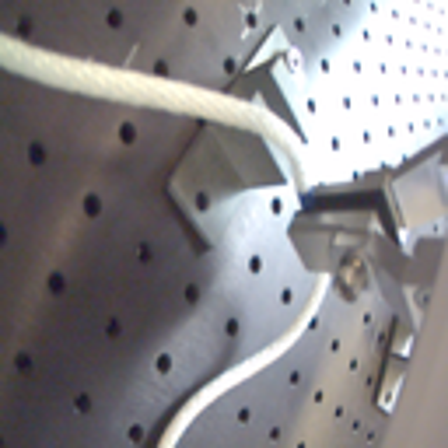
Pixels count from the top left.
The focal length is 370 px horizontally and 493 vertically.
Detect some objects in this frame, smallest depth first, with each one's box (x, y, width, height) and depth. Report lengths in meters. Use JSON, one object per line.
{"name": "white rope", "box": [0, 32, 304, 160], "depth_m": 0.093}
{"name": "perforated metal board", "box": [0, 0, 448, 448], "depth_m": 0.129}
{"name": "white rope", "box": [158, 273, 171, 175], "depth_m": 0.150}
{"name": "metal bracket", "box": [168, 28, 133, 217], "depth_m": 0.153}
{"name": "metal bracket", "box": [374, 318, 39, 95], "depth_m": 0.245}

